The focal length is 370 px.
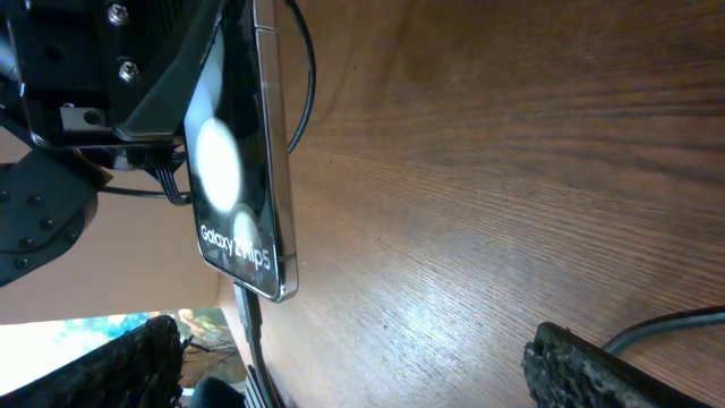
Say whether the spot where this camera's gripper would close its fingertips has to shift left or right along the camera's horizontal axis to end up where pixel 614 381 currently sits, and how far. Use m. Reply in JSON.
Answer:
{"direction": "right", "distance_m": 0.046}

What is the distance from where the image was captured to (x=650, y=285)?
0.411 ft

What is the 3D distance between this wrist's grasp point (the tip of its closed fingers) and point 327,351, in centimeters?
26.6

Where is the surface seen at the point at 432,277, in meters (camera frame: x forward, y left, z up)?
(0.219, -0.043, -0.044)

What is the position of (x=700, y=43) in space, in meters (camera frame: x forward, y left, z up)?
(0.115, -0.107, 0.050)

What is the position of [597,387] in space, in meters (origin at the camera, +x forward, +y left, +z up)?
(0.069, -0.045, -0.035)

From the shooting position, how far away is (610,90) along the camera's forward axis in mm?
137

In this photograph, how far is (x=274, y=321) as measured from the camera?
474 mm

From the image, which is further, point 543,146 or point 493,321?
point 493,321

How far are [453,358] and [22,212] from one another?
0.248m

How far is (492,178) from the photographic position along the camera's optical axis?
18.3cm

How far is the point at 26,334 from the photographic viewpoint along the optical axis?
1959 millimetres

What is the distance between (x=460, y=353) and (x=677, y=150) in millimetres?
136

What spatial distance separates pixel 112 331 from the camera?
2.149 m

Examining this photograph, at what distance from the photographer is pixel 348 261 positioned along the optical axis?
0.308 metres

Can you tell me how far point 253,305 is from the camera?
0.145 m

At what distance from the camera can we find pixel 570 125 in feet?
0.491

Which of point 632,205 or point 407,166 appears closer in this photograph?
point 632,205

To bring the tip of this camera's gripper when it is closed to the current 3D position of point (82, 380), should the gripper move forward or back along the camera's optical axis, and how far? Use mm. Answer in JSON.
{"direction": "back", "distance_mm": 32}

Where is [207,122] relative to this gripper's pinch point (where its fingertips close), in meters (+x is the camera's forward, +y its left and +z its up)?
(0.040, 0.055, 0.064)

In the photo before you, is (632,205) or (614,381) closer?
(614,381)

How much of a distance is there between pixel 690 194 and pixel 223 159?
0.155m

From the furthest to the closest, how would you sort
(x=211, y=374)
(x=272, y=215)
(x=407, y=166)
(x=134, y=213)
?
(x=211, y=374), (x=134, y=213), (x=407, y=166), (x=272, y=215)

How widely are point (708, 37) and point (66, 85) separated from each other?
0.748 feet

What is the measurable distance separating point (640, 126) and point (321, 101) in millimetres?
278

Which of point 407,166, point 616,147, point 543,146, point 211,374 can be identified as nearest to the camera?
point 616,147

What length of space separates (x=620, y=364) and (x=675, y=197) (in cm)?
8.1
